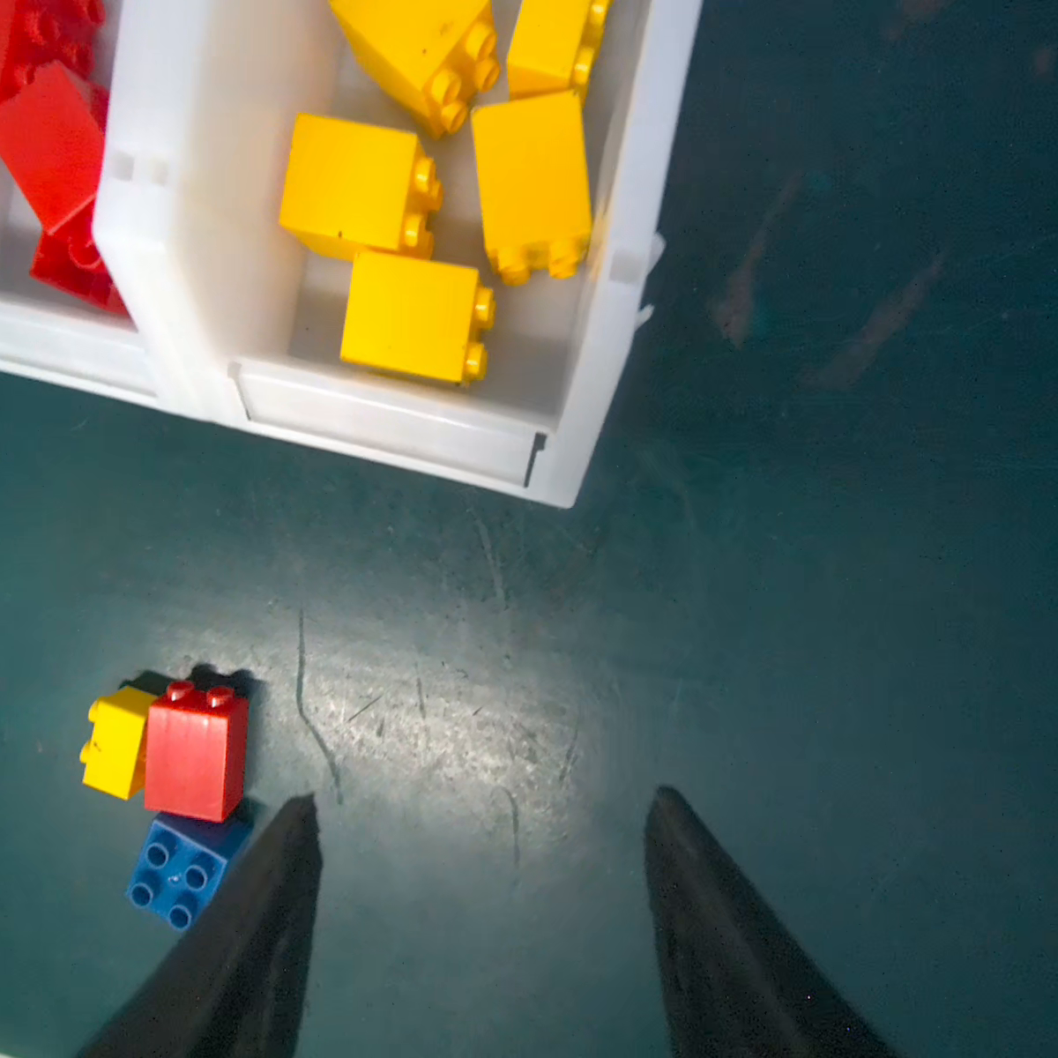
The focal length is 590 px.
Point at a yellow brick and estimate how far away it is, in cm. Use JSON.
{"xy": [421, 306], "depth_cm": 18.1}
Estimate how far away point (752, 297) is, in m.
0.20
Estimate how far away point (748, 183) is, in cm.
19.8
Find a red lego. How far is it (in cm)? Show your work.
Position in the image: (197, 721)
Endpoints: (147, 749), (245, 755)
Span in the image = √((245 − 147)² + (755 − 749)²) = 98 px
Physical span ≈ 3.5 cm
Distance from the camera = focal length × physical span / span in the image = 590 × 3.5 / 98 = 21.1 cm
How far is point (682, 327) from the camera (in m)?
0.20
